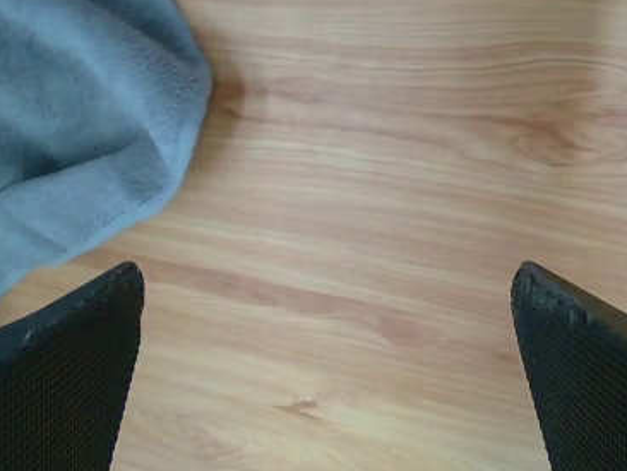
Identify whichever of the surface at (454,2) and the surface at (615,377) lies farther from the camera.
surface at (454,2)

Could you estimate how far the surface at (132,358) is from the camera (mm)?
142

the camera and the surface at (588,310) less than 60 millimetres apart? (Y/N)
N

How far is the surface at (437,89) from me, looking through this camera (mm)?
253

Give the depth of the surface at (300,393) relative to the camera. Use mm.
340

